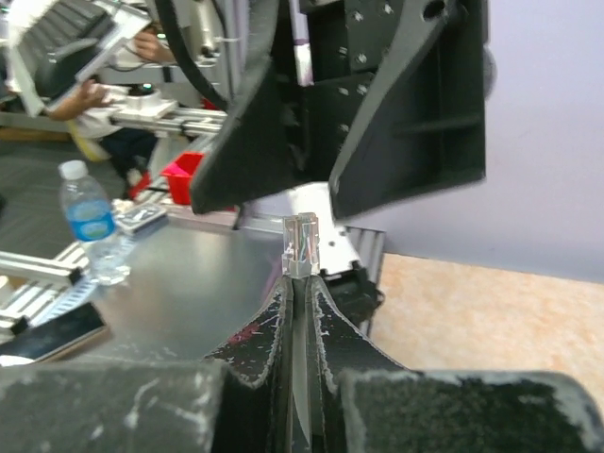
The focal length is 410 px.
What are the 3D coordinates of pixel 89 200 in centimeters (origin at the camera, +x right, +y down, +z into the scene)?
(-32.6, -4.0, 63.2)

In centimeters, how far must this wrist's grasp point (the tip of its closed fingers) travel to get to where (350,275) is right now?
36.7

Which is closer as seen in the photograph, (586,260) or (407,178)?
(407,178)

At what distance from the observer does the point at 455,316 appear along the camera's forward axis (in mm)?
647

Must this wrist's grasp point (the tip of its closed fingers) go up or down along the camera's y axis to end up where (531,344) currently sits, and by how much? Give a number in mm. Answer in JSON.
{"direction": "down", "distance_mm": 156}

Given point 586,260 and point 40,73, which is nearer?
point 40,73

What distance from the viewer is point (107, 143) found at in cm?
157.8

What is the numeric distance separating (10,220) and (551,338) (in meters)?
2.666

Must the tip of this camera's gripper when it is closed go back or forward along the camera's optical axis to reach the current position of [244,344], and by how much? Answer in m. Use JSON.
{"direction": "back", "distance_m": 0.064}

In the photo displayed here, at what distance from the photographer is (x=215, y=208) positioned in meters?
0.164

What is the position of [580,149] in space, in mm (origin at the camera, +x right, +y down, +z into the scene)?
(454, -125, 646)

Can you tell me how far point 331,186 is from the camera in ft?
0.386

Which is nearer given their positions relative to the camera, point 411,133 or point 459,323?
point 411,133

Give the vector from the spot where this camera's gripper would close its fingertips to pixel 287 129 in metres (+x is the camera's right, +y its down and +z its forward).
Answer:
(-0.007, -0.068, 0.046)

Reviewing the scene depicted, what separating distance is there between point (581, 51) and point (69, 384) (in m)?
0.736

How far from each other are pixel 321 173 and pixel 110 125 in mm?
1378

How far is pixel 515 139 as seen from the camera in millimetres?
666

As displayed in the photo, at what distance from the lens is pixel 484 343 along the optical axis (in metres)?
0.601

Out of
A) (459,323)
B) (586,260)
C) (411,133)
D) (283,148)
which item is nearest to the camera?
(411,133)

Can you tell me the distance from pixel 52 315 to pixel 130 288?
0.400 ft

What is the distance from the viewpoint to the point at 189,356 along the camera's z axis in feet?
1.937

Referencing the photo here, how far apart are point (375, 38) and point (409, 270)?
610 mm

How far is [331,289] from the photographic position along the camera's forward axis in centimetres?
49.9

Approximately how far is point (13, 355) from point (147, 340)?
0.179 metres

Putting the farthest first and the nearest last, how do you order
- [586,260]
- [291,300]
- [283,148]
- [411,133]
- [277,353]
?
[586,260], [283,148], [411,133], [291,300], [277,353]

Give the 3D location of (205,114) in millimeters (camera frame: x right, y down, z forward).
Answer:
(-309, -358, 1317)

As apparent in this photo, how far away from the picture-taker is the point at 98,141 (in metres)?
1.593
